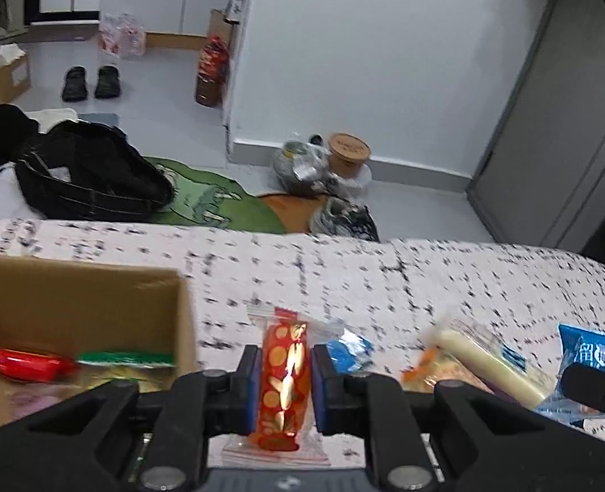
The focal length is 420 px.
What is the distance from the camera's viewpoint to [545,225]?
1.171m

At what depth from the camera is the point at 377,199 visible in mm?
1408

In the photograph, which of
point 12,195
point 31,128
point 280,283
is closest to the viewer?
point 280,283

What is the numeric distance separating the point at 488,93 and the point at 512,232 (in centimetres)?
49.6

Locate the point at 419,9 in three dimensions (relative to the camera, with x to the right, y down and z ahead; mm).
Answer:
(365, -727, 1118)

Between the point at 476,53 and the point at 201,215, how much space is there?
1028mm

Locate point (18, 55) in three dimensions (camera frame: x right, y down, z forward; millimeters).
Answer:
(-1164, -803, 1321)

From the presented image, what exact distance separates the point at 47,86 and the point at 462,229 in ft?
6.008

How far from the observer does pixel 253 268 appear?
0.367 metres

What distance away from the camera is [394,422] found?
3.06 inches

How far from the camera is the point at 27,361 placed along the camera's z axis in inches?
8.63

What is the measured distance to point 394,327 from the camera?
356 millimetres

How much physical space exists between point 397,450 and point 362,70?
1.341 m

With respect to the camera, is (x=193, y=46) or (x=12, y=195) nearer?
(x=12, y=195)

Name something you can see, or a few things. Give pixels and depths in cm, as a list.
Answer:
- green packet (125, 359): 24.7 cm
- small blue packet (349, 350): 29.6 cm
- orange cracker pack (425, 372): 30.0 cm
- long cream bar (490, 370): 30.7 cm
- black bag (89, 177): 84.9 cm
- red packet (21, 364): 21.7 cm

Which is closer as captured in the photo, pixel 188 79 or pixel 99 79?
pixel 99 79

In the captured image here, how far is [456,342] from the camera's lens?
0.319 metres

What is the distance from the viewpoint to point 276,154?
1245 millimetres
